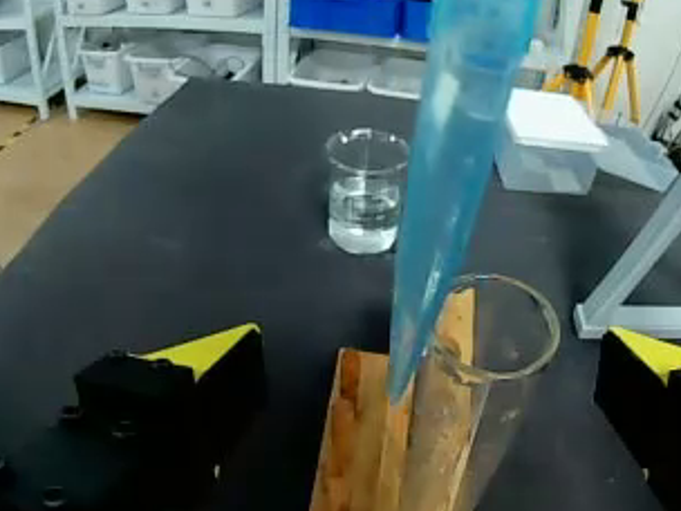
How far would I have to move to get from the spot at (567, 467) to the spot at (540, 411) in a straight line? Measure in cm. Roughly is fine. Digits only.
4

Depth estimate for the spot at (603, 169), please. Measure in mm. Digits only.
459

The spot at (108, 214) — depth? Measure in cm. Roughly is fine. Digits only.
41

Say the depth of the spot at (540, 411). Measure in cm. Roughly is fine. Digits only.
27

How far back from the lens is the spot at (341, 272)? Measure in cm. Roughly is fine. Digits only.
37

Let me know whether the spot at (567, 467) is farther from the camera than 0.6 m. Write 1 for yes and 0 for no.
0

